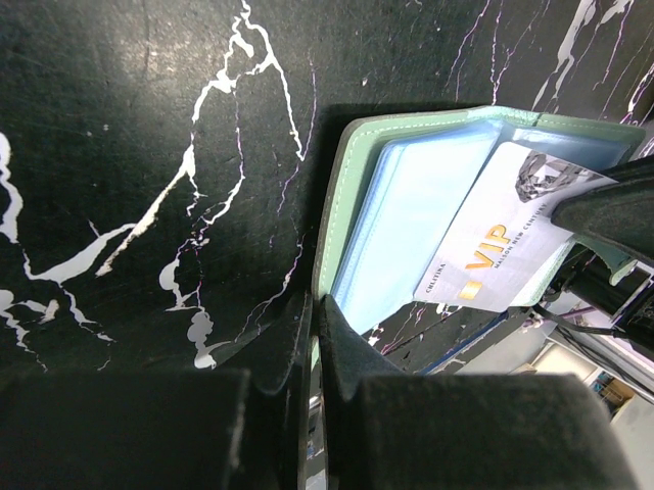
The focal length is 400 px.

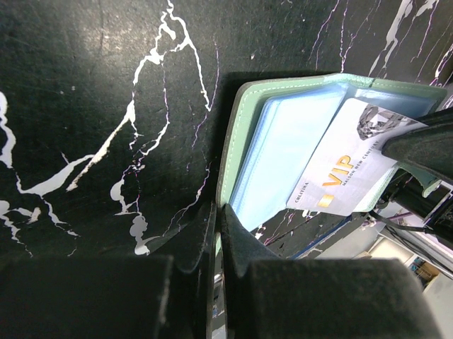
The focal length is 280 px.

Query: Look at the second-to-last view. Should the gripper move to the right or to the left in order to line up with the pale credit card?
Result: right
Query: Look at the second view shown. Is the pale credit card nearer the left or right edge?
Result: right
